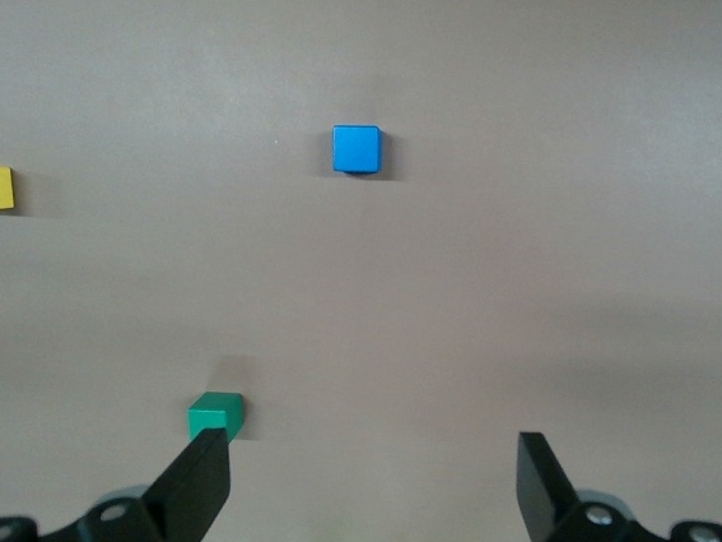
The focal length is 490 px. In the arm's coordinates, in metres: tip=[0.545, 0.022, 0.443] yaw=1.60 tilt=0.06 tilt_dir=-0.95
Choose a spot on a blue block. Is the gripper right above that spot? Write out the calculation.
Blue block: at (358, 142)
Where the gripper would land: (417, 258)
Offset right in the image ≈ -0.061 m
Offset up in the image ≈ 0.135 m
Image right, in the arm's axes = (cos(yaw), sin(yaw)) = (cos(1.60), sin(1.60)) = (-0.029, 1.000)
Image up, in the arm's axes = (-sin(yaw), cos(yaw)) = (-1.000, -0.029)
Move = offset right × image right + offset up × image up = -0.061 × (-0.029, 1.000) + 0.135 × (-1.000, -0.029) = (-0.133, -0.065) m
Goal = tip + move = (0.545, 0.022) + (-0.133, -0.065) = (0.412, -0.043) m
Distance to move = √((-0.133)² + (-0.065)²) = 0.148 m
Lined up (within 0.02 m)? 0.148 ≥ 0.02, so no
